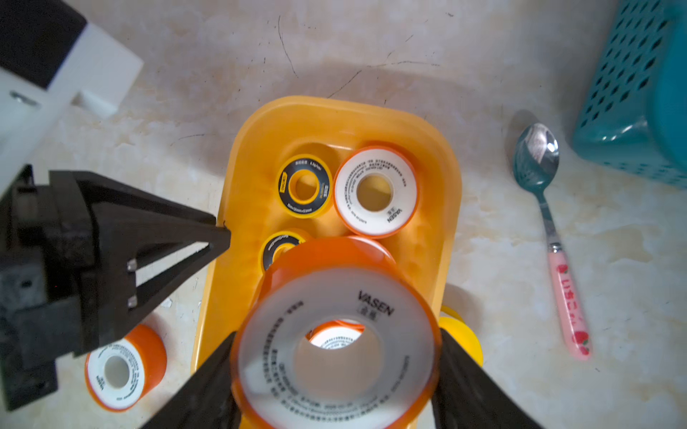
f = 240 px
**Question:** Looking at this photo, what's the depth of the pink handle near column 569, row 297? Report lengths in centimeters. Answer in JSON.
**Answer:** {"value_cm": 19.3}

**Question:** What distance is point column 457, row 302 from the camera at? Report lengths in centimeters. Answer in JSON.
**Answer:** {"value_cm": 21.5}

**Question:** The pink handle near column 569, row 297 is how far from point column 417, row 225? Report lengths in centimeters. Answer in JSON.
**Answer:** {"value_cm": 12.9}

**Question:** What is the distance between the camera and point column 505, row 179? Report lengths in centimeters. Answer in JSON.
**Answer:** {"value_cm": 21.1}

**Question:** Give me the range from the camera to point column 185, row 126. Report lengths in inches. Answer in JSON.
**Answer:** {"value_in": 10.4}

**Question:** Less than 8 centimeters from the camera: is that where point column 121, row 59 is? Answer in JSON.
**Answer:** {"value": false}

